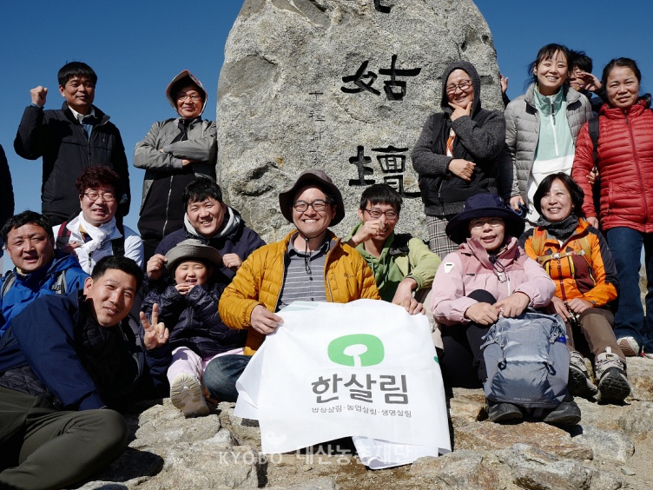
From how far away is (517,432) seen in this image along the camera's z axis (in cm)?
350

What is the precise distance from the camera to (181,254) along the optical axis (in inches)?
170

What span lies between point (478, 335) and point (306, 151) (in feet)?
9.54

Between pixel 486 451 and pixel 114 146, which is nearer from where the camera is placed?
pixel 486 451

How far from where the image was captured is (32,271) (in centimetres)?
410

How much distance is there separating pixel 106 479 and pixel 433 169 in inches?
135

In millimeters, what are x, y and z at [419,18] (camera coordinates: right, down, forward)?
(959, -2328, 6427)

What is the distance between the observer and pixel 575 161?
5.11 metres

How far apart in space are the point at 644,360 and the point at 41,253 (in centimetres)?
423

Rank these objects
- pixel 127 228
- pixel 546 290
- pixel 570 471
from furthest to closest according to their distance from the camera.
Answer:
pixel 127 228
pixel 546 290
pixel 570 471

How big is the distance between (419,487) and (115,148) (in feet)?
12.9

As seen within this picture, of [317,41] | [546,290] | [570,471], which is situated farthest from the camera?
[317,41]

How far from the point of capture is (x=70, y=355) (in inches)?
127

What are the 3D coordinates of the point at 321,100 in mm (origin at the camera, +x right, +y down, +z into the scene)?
(-49, -1449, 6256)

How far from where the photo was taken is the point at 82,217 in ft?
15.4

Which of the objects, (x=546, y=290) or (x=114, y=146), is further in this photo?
(x=114, y=146)

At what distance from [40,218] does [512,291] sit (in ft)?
10.4

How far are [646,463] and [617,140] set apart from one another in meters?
2.57

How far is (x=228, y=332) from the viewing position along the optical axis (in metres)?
4.28

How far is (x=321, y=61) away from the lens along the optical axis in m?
6.29

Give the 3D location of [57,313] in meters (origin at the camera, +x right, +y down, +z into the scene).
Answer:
(-1.44, 0.36, 3.33)

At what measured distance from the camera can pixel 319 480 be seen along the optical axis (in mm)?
2902

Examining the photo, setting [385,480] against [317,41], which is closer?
[385,480]
